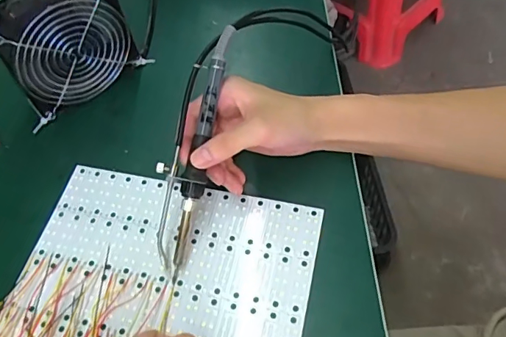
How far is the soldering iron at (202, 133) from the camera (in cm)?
38.7
